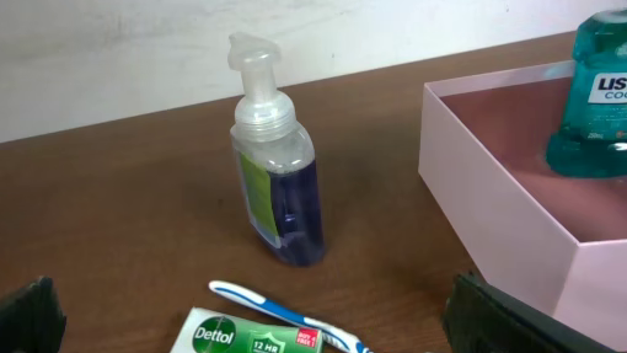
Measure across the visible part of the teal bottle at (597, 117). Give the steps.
Real size ~ 13.3 cm
Endpoints: (597, 14), (597, 176)
Apparent size = 176 - 14 = 162 px
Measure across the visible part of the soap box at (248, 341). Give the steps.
Real size ~ 8.9 cm
Endpoints: (175, 341), (322, 341)
Apparent size = 322 - 175 = 147 px
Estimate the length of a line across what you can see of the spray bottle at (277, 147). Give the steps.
Real size ~ 5.2 cm
Endpoints: (236, 156), (311, 141)
Apparent size = sqrt((311 - 236)**2 + (156 - 141)**2) = 76 px
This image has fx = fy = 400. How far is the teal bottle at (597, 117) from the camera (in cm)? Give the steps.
Distance = focal length * real size / apparent size = 400 * 13.3 / 162 = 32.8 cm
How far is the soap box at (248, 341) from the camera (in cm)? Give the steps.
Distance = focal length * real size / apparent size = 400 * 8.9 / 147 = 24.2 cm
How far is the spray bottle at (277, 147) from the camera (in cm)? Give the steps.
Distance = focal length * real size / apparent size = 400 * 5.2 / 76 = 27.4 cm
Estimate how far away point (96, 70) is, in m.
0.59
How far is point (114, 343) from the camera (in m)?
0.29
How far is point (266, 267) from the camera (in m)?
0.32
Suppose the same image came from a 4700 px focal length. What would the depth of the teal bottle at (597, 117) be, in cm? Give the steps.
Distance = focal length * real size / apparent size = 4700 * 13.3 / 162 = 385.9 cm
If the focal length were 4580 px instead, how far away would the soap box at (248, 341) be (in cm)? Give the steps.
Distance = focal length * real size / apparent size = 4580 * 8.9 / 147 = 277.3 cm
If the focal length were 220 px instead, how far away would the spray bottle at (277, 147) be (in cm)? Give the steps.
Distance = focal length * real size / apparent size = 220 * 5.2 / 76 = 15.1 cm
